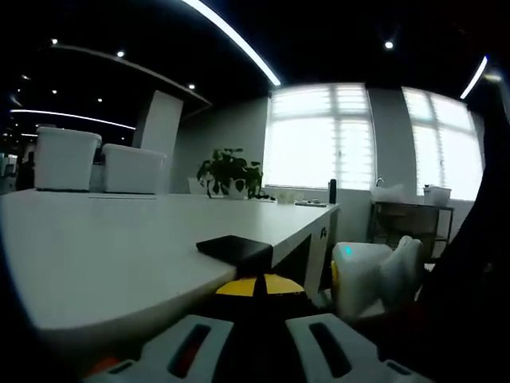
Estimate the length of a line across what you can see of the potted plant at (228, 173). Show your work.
Actual size ≈ 40.3 cm
Edge pixels: (197, 173), (261, 173)
Size in the image = 261 − 197 = 64 px
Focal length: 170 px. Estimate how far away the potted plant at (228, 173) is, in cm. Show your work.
Distance = focal length × actual size ÷ size in the image = 170 × 40.3 ÷ 64 = 107.0 cm
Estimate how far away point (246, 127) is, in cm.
291.5
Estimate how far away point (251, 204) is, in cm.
68.5
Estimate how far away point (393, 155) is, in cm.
176.0
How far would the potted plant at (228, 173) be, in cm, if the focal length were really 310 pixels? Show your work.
Distance = focal length × actual size ÷ size in the image = 310 × 40.3 ÷ 64 = 195.2 cm
